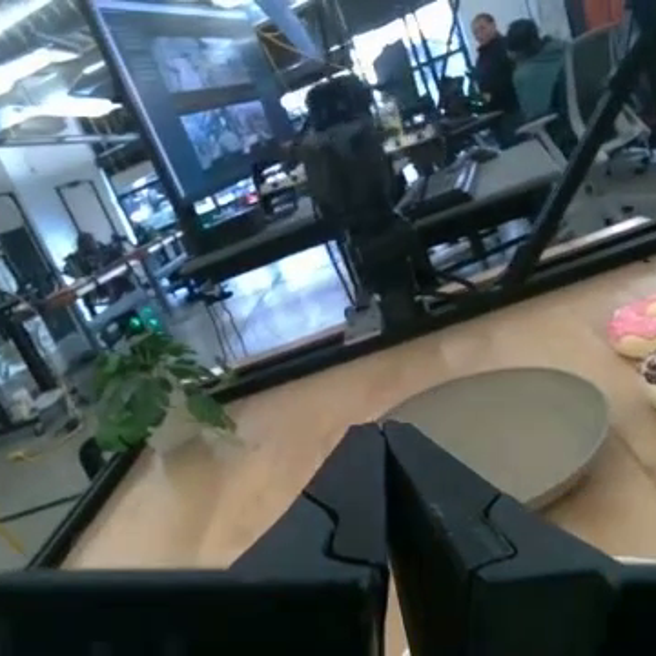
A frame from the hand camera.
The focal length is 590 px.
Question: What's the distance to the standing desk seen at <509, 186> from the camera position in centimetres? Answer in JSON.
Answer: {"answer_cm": 102.8}

